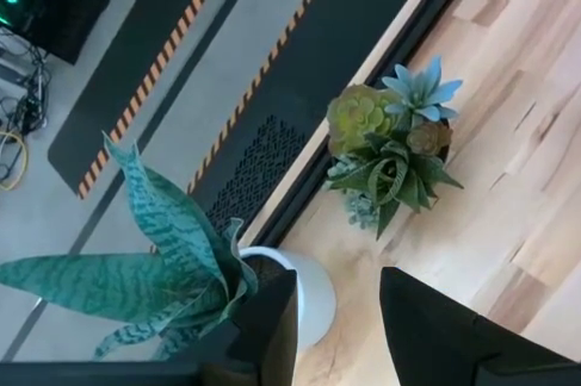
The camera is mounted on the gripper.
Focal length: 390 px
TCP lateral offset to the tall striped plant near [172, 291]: 4.3 inches left.
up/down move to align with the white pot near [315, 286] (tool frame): 4.8 inches down.
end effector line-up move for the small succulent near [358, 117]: 1.4 inches right / 1.0 inches up.
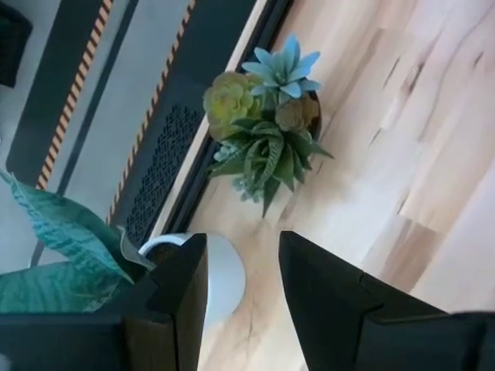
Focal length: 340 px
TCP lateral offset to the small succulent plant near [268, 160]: 1.2 inches right.
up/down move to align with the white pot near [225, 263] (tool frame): 5.1 inches down.
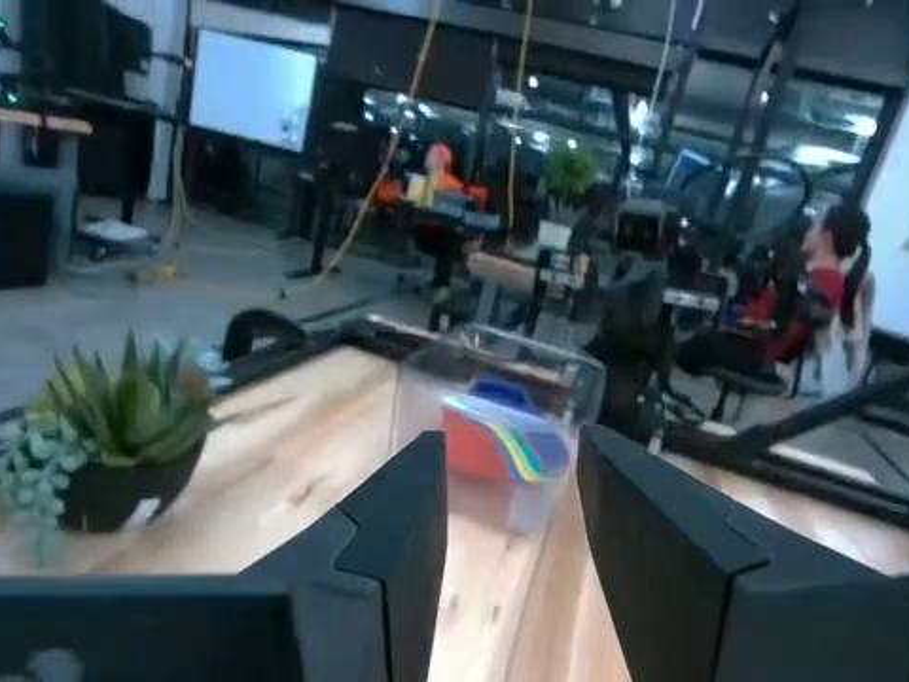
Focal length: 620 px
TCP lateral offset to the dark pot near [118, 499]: 8.0 inches left.
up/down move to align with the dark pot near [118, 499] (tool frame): 5.7 inches down.
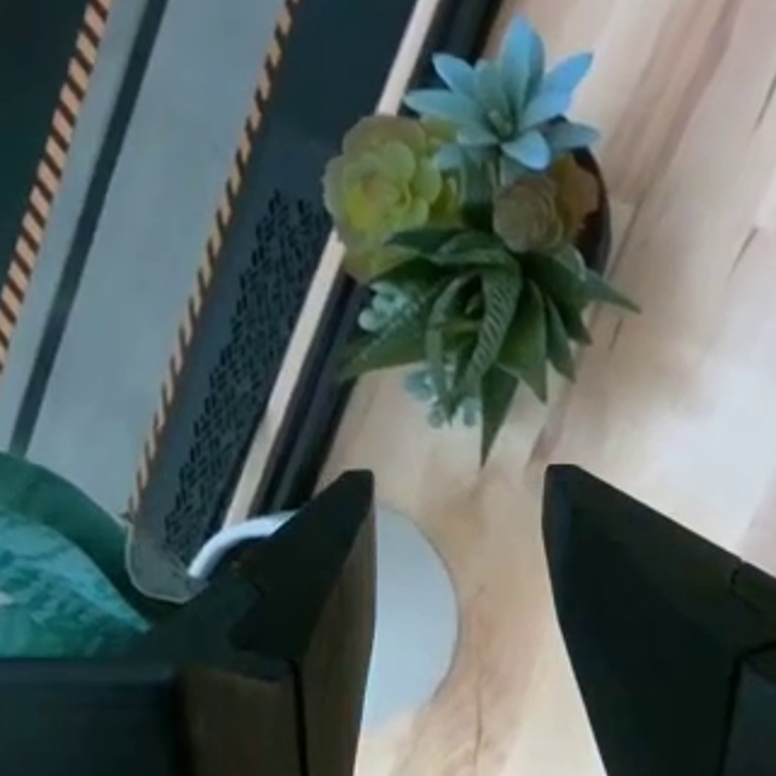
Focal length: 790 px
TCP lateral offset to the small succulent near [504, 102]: 1.1 inches right.
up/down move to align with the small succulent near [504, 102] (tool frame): 1.9 inches up.
